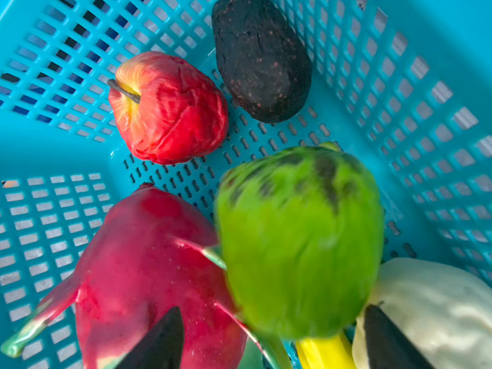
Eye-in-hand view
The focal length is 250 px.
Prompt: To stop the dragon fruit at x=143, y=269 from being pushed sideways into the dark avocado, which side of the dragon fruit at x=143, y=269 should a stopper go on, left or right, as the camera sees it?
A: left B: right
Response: B

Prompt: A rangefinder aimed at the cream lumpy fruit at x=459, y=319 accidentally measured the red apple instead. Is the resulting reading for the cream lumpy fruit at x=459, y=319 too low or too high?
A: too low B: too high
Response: B

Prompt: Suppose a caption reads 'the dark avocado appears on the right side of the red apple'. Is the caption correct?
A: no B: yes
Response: B

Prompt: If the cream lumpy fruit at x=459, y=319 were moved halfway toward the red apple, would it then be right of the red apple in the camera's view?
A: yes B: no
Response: A

